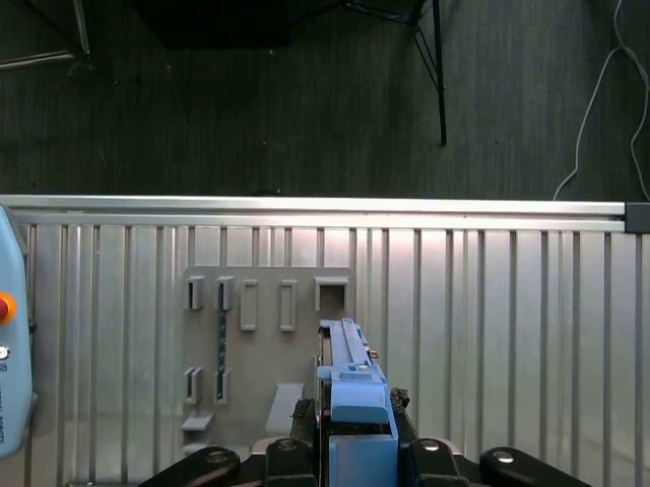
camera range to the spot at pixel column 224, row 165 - 132.1 cm
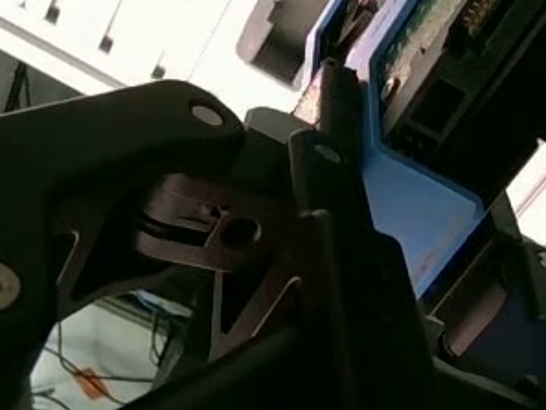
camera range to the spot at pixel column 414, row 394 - 7.5 cm
